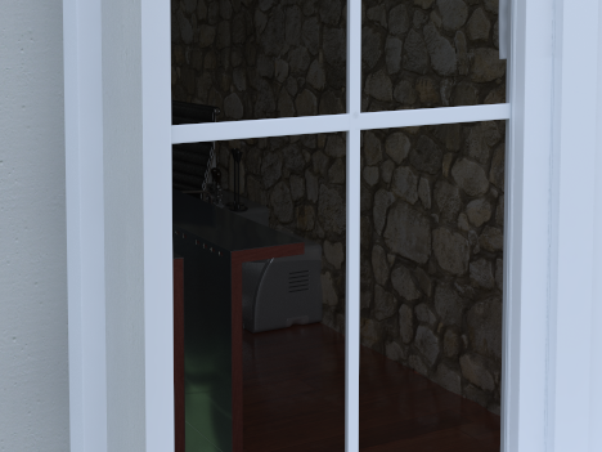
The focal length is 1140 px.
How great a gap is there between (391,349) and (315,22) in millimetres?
1509

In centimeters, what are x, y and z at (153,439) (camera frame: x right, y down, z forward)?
(-18, 26, 145)

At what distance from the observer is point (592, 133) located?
1.70 metres

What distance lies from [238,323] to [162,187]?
94.0 inches

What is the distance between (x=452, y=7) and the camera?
168 inches

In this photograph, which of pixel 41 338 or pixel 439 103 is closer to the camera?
pixel 41 338

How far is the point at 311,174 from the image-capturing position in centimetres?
536

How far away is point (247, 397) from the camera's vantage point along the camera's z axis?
14.8ft

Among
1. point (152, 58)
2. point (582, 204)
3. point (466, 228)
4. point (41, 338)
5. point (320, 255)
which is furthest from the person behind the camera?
point (320, 255)

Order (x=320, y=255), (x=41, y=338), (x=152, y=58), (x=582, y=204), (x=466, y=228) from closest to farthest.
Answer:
(x=152, y=58)
(x=41, y=338)
(x=582, y=204)
(x=466, y=228)
(x=320, y=255)

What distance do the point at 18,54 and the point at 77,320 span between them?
33 cm

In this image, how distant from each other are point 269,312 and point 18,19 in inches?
156

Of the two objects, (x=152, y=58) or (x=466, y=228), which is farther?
(x=466, y=228)

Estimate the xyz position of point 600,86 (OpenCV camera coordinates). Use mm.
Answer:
(455, -210, 1709)

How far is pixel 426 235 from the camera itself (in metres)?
4.60

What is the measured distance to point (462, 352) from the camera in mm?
4459

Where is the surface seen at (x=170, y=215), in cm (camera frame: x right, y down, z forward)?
(-16, -1, 140)

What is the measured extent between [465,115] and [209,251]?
2293 mm

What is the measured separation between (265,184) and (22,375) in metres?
4.34

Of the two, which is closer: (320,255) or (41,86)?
(41,86)

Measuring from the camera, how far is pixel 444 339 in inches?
180

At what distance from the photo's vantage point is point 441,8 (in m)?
4.33

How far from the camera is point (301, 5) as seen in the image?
5.29 metres
